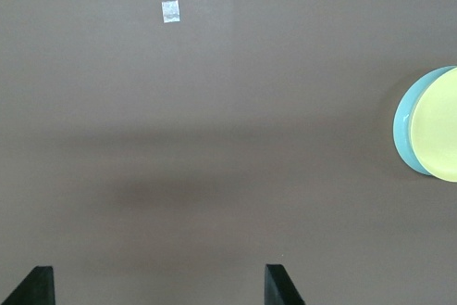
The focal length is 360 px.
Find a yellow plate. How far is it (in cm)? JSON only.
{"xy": [443, 117], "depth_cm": 54.3}
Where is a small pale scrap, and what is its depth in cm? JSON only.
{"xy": [170, 7], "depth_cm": 52.1}
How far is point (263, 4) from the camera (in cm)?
52.5
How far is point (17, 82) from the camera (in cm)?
53.8
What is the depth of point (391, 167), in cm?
59.5
